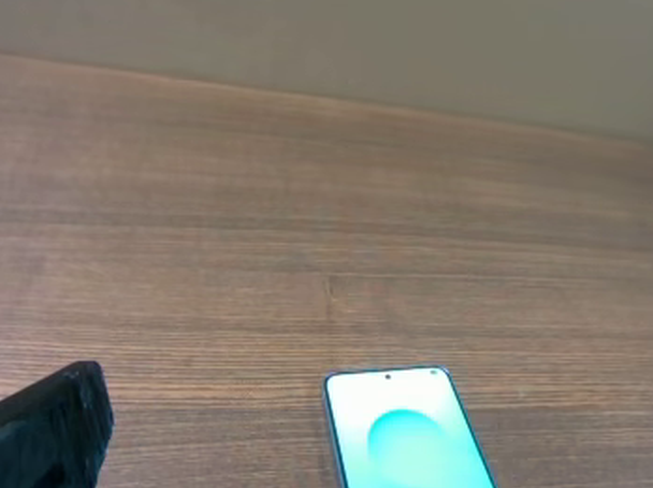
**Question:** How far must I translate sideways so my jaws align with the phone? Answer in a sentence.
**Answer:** Measured sideways from the fingers, the position of the phone is 0.3 cm to the right.

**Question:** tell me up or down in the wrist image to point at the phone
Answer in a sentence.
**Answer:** To aim directly at the phone, the end effector must shift, in its own camera frame, down.

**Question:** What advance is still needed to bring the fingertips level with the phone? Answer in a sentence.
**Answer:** For the fingertips to be even with the phone, the arm must advance 11.7 cm.

